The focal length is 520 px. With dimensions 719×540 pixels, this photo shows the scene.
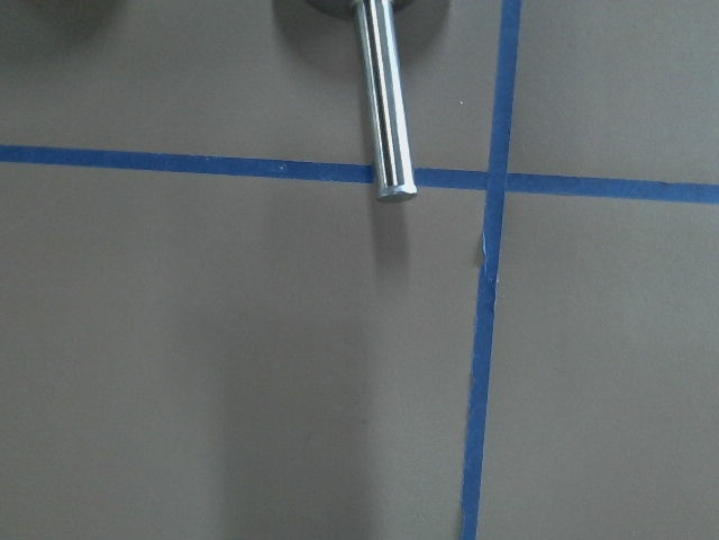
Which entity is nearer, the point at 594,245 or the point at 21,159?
the point at 594,245

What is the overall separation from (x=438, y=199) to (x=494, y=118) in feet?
0.172

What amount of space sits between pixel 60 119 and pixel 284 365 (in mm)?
192

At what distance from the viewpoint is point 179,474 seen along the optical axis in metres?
0.301

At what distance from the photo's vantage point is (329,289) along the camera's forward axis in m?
0.290

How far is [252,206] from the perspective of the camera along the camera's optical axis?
29.2 centimetres

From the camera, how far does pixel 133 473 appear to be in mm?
303

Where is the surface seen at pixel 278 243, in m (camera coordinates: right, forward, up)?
(-0.046, 0.291, 0.014)

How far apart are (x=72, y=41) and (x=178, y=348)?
7.34 inches

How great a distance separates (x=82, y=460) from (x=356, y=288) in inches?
7.57

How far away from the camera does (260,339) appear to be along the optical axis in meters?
0.294

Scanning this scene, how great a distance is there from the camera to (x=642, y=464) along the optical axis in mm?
279

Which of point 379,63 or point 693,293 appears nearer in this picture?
point 379,63

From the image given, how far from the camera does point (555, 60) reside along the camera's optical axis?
275 millimetres

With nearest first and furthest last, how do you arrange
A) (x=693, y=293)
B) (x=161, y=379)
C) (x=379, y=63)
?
(x=379, y=63) < (x=693, y=293) < (x=161, y=379)

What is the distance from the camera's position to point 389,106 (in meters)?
0.232

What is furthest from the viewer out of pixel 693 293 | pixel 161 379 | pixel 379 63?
pixel 161 379

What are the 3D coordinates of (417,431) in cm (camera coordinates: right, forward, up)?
(3.1, 28.8, -9.0)

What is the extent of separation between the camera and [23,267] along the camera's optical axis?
0.304 metres

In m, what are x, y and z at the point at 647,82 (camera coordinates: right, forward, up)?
(0.151, 0.272, 0.097)

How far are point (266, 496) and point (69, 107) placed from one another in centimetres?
25.1

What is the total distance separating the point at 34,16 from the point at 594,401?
383 mm

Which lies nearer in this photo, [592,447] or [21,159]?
[592,447]
